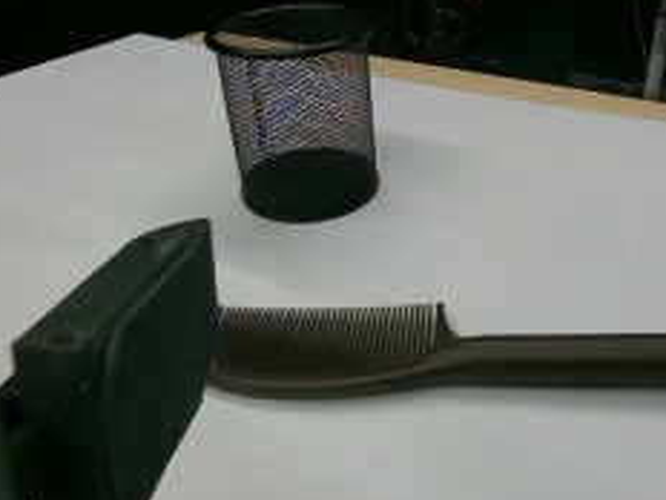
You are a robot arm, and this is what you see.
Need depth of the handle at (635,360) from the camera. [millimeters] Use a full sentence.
From the lens, the handle at (635,360) is about 227 mm away.
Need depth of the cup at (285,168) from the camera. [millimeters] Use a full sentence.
From the lens, the cup at (285,168) is about 330 mm away.
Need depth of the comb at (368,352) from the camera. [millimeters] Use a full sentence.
From the lens, the comb at (368,352) is about 248 mm away.
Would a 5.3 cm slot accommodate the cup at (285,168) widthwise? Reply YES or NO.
NO
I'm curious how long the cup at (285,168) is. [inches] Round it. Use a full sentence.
The maximum extent of the cup at (285,168) is roughly 5 in.
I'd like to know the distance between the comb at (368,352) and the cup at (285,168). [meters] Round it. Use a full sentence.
In the real scene, the comb at (368,352) and the cup at (285,168) are separated by 0.12 m, point to point.
